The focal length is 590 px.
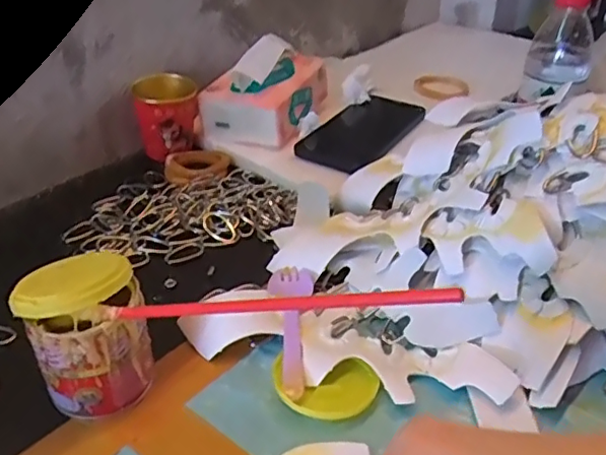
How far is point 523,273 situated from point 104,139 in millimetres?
436

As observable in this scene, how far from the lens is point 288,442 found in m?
0.335

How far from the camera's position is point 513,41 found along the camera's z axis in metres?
0.914

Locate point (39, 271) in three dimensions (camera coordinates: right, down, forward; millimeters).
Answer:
(-153, 26, 340)

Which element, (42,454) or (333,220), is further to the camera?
(333,220)

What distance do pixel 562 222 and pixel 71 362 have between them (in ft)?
1.031

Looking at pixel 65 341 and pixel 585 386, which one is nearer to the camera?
pixel 65 341

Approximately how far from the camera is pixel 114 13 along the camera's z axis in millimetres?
566

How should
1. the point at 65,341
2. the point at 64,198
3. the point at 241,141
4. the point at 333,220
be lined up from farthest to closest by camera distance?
the point at 241,141 → the point at 64,198 → the point at 333,220 → the point at 65,341

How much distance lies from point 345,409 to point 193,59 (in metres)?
0.450

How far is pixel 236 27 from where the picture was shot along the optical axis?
68.8 cm

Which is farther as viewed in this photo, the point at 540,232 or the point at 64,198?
the point at 64,198

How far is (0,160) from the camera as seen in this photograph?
53.5 centimetres

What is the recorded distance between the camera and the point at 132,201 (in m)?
0.554

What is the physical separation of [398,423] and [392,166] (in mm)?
247

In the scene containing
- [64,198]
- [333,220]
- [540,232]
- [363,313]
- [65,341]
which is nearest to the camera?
[65,341]

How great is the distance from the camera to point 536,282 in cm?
38.1

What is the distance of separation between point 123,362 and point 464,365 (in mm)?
208

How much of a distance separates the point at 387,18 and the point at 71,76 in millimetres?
532

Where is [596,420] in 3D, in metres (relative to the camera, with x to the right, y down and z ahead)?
(0.174, 0.115, 0.348)

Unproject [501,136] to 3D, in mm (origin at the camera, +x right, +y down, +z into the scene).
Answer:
(139, -64, 410)

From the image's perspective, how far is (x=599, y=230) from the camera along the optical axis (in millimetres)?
372

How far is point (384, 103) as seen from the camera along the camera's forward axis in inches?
26.76
